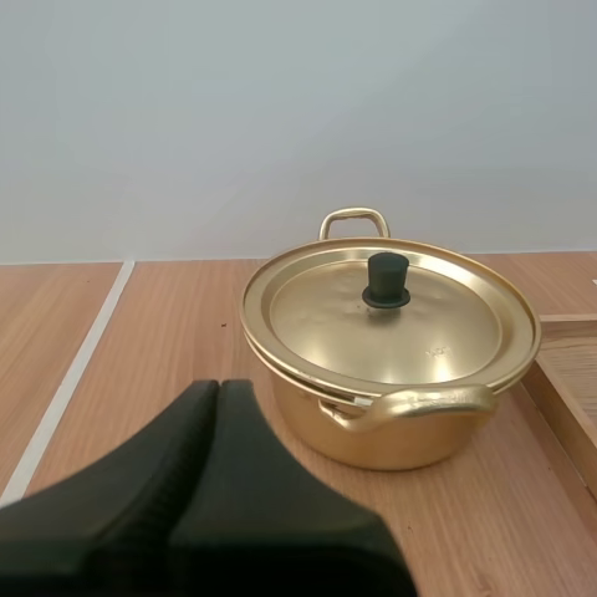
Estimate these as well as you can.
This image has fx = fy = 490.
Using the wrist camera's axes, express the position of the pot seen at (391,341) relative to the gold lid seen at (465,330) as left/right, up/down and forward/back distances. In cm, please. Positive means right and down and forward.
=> [-4.3, 0.5, -1.1]
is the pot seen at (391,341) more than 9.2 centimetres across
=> yep
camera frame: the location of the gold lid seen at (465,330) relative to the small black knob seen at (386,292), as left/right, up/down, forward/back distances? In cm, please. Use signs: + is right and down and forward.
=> [4.2, 2.0, -0.9]
